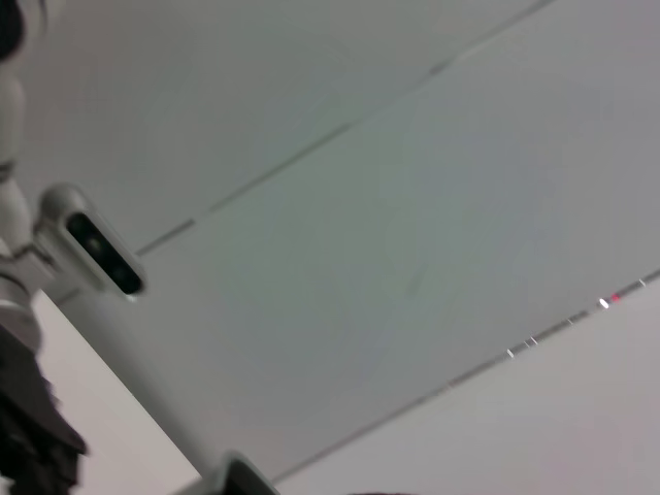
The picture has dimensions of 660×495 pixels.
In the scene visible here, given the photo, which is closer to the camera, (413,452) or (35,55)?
(35,55)

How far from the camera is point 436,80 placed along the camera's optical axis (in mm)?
835

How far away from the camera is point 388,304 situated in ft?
3.103

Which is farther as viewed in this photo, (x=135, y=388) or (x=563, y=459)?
(x=135, y=388)

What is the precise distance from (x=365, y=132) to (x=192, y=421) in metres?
0.542

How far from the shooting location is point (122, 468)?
84.3cm

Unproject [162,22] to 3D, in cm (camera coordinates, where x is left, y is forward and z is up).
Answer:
(22.3, 80.4, 29.0)

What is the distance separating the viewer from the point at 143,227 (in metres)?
0.899

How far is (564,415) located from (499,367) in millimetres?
122

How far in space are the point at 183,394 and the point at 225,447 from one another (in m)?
0.117

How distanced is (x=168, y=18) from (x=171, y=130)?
142 millimetres

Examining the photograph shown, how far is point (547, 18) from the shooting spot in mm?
809

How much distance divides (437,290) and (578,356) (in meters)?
0.222

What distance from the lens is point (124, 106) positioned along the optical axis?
839 millimetres

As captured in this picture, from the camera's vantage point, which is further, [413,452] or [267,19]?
[413,452]

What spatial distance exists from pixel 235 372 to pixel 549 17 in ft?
2.226

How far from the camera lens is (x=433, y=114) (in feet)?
2.788

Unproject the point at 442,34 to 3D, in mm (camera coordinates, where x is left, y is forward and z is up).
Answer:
(-137, 815, 278)

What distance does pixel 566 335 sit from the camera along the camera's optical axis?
0.938 m

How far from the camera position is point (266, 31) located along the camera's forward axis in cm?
81.0

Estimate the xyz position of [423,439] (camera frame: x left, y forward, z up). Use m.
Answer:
(-0.131, 0.954, -0.290)
